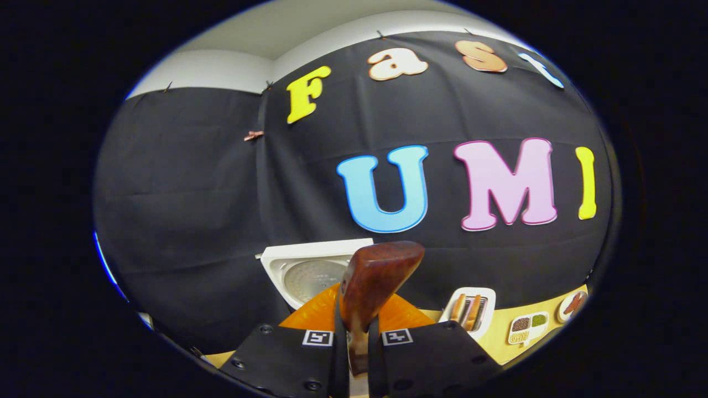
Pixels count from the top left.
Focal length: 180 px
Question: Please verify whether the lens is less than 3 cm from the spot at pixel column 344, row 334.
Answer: nope

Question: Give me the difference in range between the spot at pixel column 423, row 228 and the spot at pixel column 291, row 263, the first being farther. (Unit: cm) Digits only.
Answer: 21

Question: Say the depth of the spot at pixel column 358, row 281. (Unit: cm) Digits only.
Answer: 7

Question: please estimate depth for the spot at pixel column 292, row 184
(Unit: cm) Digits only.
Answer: 70

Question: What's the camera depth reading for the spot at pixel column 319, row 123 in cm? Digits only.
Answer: 64

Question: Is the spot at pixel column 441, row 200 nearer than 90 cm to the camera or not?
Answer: yep

